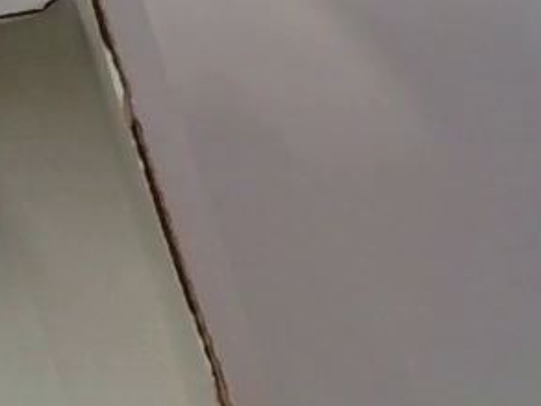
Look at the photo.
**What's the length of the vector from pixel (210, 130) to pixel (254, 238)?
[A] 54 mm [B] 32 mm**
[A]

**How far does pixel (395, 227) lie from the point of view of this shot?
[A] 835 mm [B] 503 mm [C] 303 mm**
[C]

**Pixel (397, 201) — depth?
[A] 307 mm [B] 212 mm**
[A]

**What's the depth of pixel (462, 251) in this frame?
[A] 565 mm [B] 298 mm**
[B]

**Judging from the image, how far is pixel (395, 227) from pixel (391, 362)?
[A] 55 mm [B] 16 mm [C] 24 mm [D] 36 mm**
[A]

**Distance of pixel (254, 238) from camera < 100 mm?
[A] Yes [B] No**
[B]

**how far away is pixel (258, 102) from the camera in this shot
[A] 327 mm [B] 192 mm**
[A]

